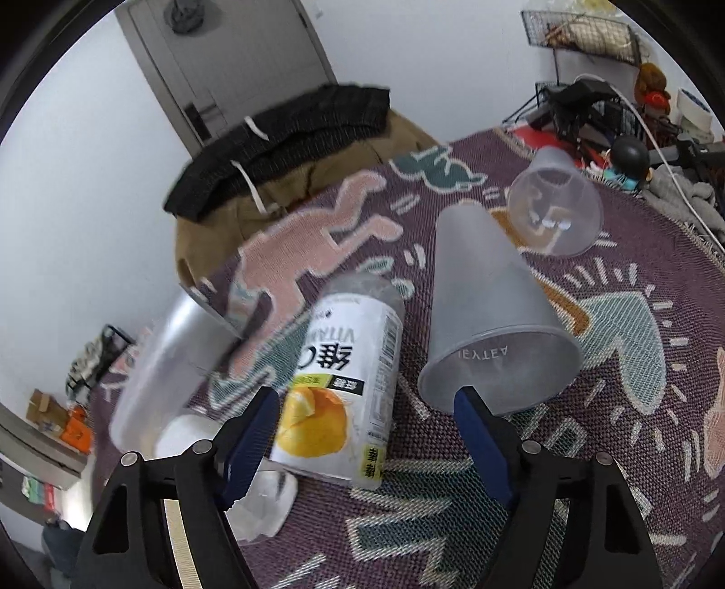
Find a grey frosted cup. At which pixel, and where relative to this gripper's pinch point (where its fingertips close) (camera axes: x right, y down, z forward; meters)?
[167,363], offset (-0.179, 0.009, 0.075)

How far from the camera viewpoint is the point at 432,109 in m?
0.87

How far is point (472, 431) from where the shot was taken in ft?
0.29

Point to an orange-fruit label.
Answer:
(344, 385)

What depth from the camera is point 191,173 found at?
1.323 feet

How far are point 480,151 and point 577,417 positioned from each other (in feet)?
1.21

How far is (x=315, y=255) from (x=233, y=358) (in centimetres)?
14.6

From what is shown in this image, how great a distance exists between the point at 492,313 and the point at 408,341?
10.5cm

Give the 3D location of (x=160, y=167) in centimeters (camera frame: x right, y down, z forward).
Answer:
(-102.1, -73.4, 96.5)

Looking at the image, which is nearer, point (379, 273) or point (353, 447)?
point (353, 447)

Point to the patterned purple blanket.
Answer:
(634, 408)

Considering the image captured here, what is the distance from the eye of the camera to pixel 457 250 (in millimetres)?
163

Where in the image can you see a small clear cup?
(253, 499)

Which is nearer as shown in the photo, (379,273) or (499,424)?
(499,424)

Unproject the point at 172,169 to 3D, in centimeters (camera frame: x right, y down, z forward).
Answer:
(-96.7, -73.2, 101.1)

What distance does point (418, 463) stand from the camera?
152 millimetres

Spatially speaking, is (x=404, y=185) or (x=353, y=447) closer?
(x=353, y=447)

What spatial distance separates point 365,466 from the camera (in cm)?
11.9

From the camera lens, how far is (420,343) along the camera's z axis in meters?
0.20

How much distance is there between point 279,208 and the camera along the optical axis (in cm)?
48.5

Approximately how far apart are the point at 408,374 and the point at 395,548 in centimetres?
12.1

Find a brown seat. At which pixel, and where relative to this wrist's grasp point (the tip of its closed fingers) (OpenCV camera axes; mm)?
(321,175), offset (-82, -298, 346)
